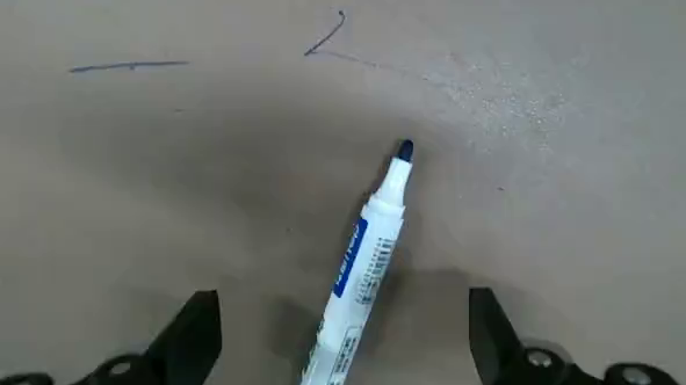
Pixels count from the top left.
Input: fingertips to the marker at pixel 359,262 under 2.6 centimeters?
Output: Yes
